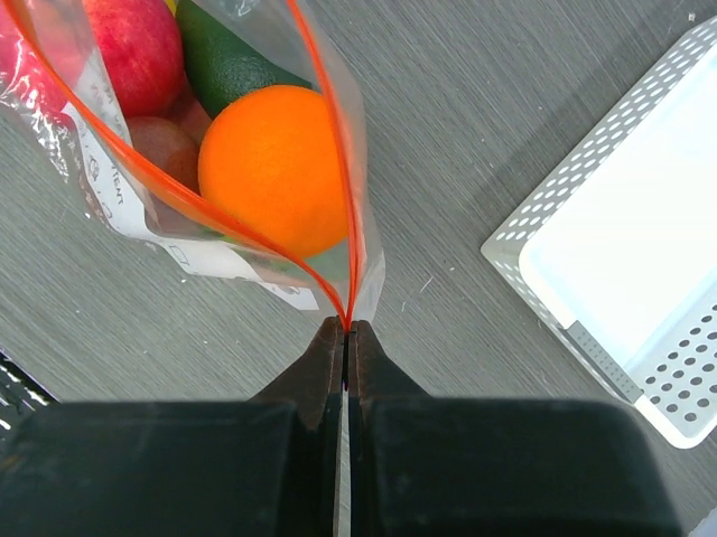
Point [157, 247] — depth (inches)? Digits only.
13
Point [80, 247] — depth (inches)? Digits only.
12
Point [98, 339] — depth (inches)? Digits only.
13
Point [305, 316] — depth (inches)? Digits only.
14
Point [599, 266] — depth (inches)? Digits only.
15
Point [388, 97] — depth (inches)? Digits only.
13
